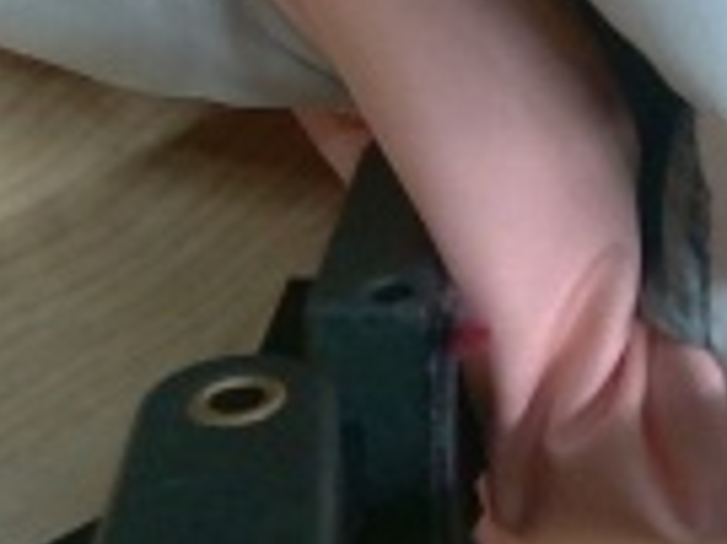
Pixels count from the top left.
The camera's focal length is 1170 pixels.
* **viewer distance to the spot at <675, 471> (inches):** 3.2
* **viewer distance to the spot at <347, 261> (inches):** 3.2
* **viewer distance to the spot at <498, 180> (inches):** 3.1
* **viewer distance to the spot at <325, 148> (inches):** 4.6
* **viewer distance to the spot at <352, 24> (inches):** 3.1
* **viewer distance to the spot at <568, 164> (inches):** 3.1
